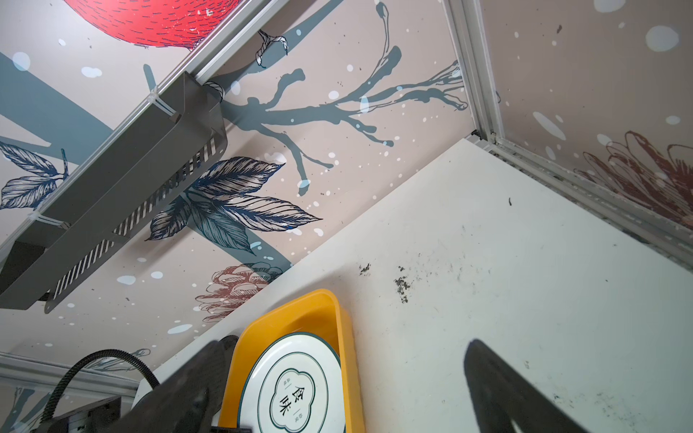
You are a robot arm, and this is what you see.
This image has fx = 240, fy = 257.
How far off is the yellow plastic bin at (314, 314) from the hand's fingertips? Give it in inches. 16.1 in.
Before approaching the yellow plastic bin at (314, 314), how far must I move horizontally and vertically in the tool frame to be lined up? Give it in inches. 2.5 in to the left and 11.4 in down.
